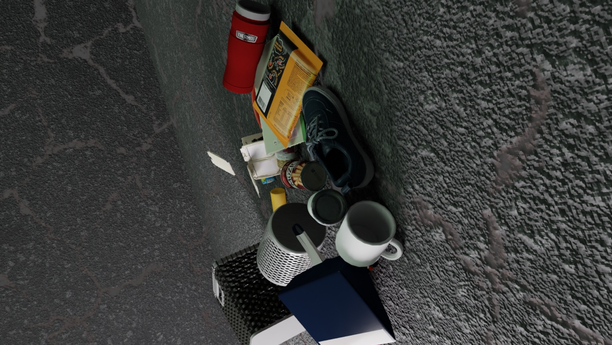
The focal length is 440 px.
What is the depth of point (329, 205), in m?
0.85
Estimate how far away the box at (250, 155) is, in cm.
113.8
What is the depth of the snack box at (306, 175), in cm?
102.3
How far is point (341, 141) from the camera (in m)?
0.78
